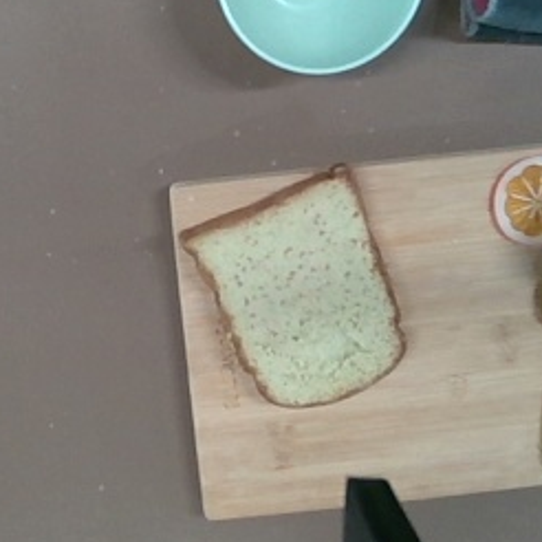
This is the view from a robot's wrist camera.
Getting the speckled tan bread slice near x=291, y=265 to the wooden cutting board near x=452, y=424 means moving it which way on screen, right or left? right
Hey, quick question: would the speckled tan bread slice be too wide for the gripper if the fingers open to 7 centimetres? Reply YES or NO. YES.
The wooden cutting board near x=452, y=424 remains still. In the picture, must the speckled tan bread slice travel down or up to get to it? down
